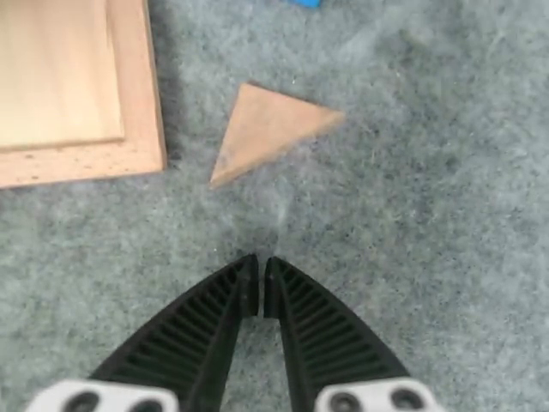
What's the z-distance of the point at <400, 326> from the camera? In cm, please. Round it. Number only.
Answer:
14
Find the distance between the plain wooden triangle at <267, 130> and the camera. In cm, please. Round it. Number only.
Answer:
13
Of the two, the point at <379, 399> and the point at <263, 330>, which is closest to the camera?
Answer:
point at <379, 399>
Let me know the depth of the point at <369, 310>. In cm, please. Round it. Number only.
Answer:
14
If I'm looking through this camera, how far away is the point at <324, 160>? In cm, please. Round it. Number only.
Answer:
13
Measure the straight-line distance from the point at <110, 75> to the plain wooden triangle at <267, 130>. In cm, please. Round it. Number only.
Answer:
5
